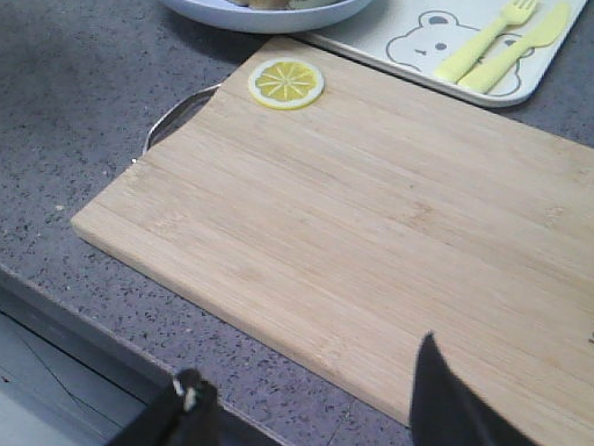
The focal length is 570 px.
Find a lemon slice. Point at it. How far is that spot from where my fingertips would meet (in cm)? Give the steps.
Where the fingertips would meet: pixel (314, 407), depth ≈ 11.7 cm
Lemon slice: pixel (287, 83), depth ≈ 43.4 cm
Forward = object depth - fingertip depth = 43.4 - 11.7 = 31.7 cm
Right of the fingertips ≈ -1.2 cm
Down from the fingertips ≈ -15.9 cm
Distance = sqrt(forward^2 + right^2 + down^2) = sqrt(31.7^2 + (-1.2)^2 + (-15.9)^2) = 35.5 cm
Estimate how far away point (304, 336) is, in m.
0.314
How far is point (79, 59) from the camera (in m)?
0.482
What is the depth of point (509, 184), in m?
0.378
